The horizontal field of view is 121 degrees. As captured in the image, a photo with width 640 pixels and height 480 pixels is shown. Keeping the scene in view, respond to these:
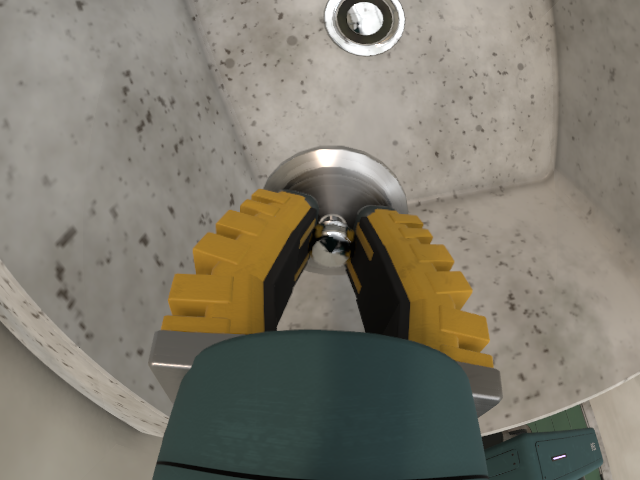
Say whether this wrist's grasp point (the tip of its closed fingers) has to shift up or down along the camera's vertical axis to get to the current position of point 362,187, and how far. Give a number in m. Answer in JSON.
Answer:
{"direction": "up", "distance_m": 0.024}

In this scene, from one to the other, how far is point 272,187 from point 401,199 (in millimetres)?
55

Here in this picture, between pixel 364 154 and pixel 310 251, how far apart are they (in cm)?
4.4

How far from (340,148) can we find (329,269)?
0.200ft

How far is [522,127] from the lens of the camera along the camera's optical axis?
32.5 cm

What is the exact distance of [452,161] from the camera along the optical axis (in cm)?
36.8

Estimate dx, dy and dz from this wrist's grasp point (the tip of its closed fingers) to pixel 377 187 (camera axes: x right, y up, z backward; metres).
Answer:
(0.019, 0.024, -0.001)

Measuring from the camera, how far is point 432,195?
0.401 meters

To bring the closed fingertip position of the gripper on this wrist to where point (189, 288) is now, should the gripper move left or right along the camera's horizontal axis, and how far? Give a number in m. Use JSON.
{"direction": "left", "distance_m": 0.036}

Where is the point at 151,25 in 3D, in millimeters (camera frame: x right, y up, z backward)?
(-159, 202, -202)

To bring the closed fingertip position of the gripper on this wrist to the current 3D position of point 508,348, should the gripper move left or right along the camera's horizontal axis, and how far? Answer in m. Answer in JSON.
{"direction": "right", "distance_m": 0.163}

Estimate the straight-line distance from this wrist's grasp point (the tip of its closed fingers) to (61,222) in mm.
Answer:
154

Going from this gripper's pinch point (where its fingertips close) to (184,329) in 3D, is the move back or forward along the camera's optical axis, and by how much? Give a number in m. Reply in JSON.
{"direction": "back", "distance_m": 0.059}

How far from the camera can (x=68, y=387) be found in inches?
7.41

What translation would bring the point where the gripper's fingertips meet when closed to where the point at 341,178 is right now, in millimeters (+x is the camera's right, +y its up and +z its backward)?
(4, 27, 0)

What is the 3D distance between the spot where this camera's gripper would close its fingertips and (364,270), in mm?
17

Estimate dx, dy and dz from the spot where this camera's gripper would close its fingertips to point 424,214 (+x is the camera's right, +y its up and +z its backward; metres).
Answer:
(0.136, 0.037, -0.270)

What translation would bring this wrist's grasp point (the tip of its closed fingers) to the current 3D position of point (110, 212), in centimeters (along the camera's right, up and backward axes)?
(-14.4, 2.1, -4.9)

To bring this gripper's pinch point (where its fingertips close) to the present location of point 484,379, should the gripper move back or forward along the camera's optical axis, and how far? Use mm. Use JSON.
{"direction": "back", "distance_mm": 61}

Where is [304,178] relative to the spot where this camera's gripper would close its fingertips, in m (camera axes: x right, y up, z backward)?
(-0.011, 0.027, -0.001)
